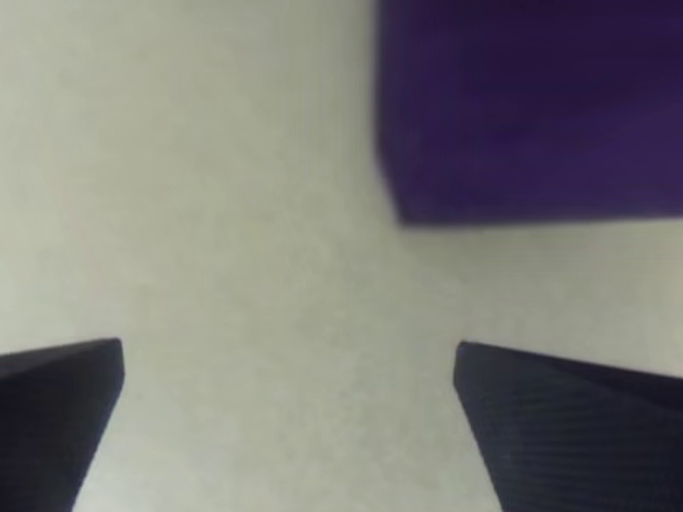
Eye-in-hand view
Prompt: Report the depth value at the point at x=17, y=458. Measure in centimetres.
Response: ~6.7 centimetres

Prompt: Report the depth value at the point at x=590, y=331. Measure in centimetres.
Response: ~27.2 centimetres

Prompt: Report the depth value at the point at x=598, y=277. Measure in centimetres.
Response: ~27.9 centimetres

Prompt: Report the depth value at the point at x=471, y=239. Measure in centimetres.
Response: ~25.2 centimetres

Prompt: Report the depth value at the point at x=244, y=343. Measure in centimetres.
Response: ~21.0 centimetres

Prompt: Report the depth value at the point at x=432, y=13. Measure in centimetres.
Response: ~25.7 centimetres

